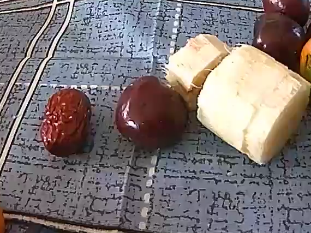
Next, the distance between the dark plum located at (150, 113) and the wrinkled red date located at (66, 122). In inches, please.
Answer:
Just about 1.3 inches.
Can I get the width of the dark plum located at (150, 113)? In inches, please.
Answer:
Something like 1.1 inches.
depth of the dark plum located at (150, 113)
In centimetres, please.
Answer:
About 12.3 centimetres from the camera.
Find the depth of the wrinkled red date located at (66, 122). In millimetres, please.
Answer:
Looks like 124 millimetres.
